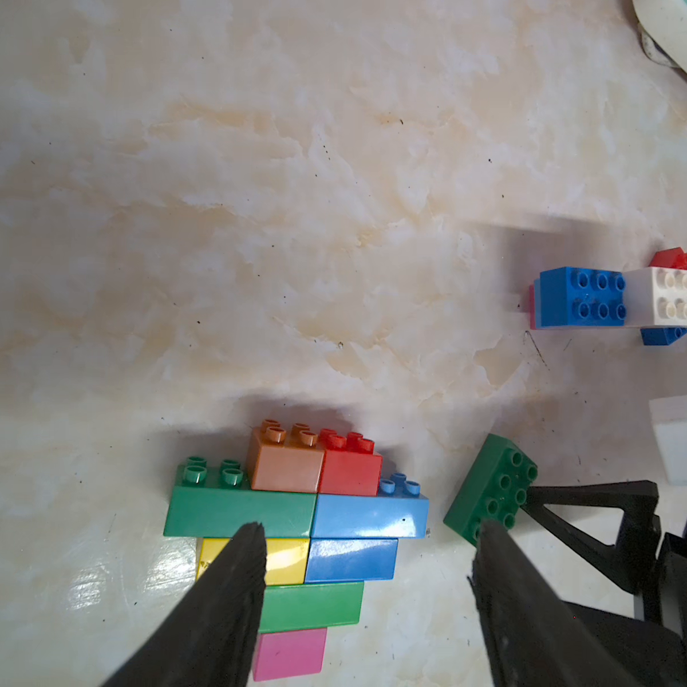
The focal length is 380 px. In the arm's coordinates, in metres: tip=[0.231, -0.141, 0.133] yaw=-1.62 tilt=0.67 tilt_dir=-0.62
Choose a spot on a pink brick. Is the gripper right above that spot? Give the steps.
Pink brick: at (287, 652)
Spot straight below the gripper: (290, 464)
Error right in the picture ≈ 0.001 m
Error up in the picture ≈ -0.078 m
Picture right, in the arm's axes = (cos(yaw), sin(yaw)) = (cos(-1.62), sin(-1.62)) = (-0.049, -0.999)
Picture up, in the arm's axes = (-sin(yaw), cos(yaw)) = (0.999, -0.049)
Move = error right * picture right + error up * picture up = 0.001 * (-0.049, -0.999) + (-0.078) * (0.999, -0.049) = (-0.078, 0.003) m
New position = tip + move = (0.231, -0.141) + (-0.078, 0.003) = (0.153, -0.138) m
Distance to move = sqrt((-0.078)^2 + 0.003^2) = 0.078 m
Lined up (within 0.02 m)? 0.078 >= 0.02, so no
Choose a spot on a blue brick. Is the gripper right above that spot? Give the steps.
Blue brick: at (340, 559)
Spot straight below the gripper: (290, 464)
Error right in the picture ≈ 0.025 m
Error up in the picture ≈ -0.045 m
Picture right, in the arm's axes = (cos(yaw), sin(yaw)) = (cos(-1.62), sin(-1.62)) = (-0.049, -0.999)
Picture up, in the arm's axes = (-sin(yaw), cos(yaw)) = (0.999, -0.049)
Move = error right * picture right + error up * picture up = 0.025 * (-0.049, -0.999) + (-0.045) * (0.999, -0.049) = (-0.046, -0.023) m
New position = tip + move = (0.231, -0.141) + (-0.046, -0.023) = (0.185, -0.164) m
Distance to move = sqrt((-0.046)^2 + (-0.023)^2) = 0.051 m
Lined up (within 0.02 m)? 0.051 >= 0.02, so no
